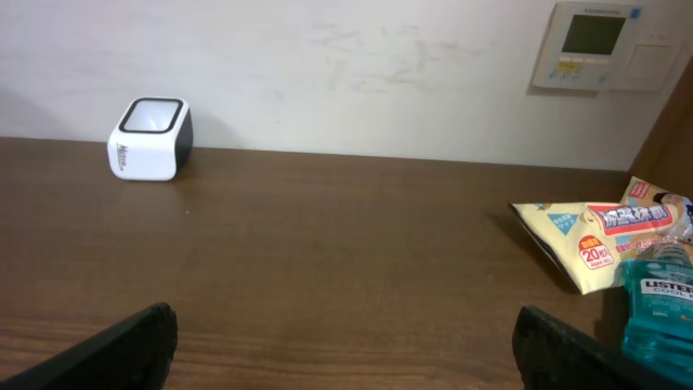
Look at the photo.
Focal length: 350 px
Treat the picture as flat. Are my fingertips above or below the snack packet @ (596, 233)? Below
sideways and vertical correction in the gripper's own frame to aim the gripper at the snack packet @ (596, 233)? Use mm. right: 279, down: 129
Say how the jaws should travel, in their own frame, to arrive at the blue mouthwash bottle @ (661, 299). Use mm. right: 283, down: 144, forward: 175
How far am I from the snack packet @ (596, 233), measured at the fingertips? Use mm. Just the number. 406
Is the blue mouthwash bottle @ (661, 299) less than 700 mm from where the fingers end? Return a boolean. True
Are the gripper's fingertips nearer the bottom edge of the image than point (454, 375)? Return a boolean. False
